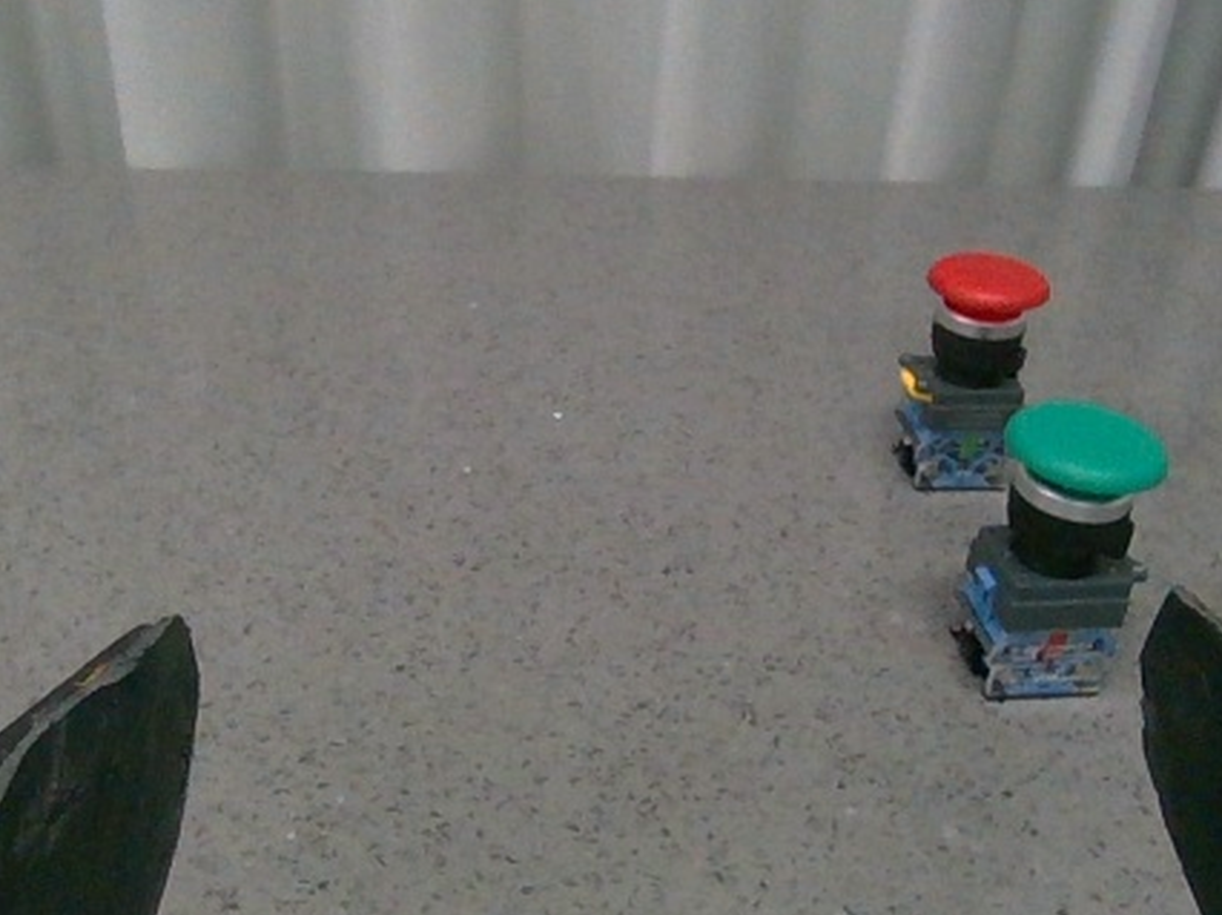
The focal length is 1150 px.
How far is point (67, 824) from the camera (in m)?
0.076
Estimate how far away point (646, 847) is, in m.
0.263
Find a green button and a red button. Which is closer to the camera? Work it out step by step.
Green button: at (1091, 451), depth ≈ 27.6 cm
Red button: at (993, 288), depth ≈ 36.1 cm
Comparison: 27.6 < 36.1
Answer: green button
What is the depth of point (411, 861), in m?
0.258
